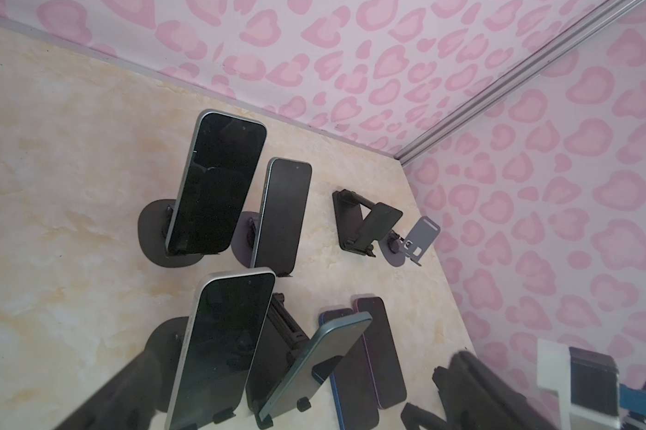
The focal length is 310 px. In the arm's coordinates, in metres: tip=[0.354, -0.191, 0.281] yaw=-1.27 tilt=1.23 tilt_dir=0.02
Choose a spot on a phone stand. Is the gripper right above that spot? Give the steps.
Phone stand: at (155, 216)
Spot straight below the gripper: (102, 425)
Offset right in the image ≈ -0.011 m (measured in the arm's xy plane; from this camera angle, the point appears right of the landing spot)
Offset up in the image ≈ 0.191 m
Image right, in the arm's axes = (cos(yaw), sin(yaw)) = (cos(-1.27), sin(-1.27)) = (0.296, -0.955)
Image up, in the arm's axes = (-sin(yaw), cos(yaw)) = (0.955, 0.296)
Move = offset right · image right + offset up · image up = -0.011 · (0.296, -0.955) + 0.191 · (0.955, 0.296) = (0.179, 0.067) m
Goal = tip + move = (0.354, -0.191) + (0.179, 0.067) = (0.533, -0.124) m
Distance to move = √(0.179² + 0.067²) = 0.191 m
Lined up (within 0.02 m)? 0.191 ≥ 0.02, so no
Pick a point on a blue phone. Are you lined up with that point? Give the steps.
Blue phone: at (349, 379)
Spot straight below the gripper: (102, 425)
Offset right in the image ≈ 0.288 m
Offset up in the image ≈ 0.055 m
Image right, in the arm's axes = (cos(yaw), sin(yaw)) = (cos(-1.27), sin(-1.27)) = (0.296, -0.955)
Image up, in the arm's axes = (-sin(yaw), cos(yaw)) = (0.955, 0.296)
Move = offset right · image right + offset up · image up = 0.288 · (0.296, -0.955) + 0.055 · (0.955, 0.296) = (0.138, -0.259) m
Goal = tip + move = (0.354, -0.191) + (0.138, -0.259) = (0.492, -0.450) m
Distance to move = √(0.138² + (-0.259)²) = 0.293 m
Lined up (within 0.02 m)? 0.293 ≥ 0.02, so no
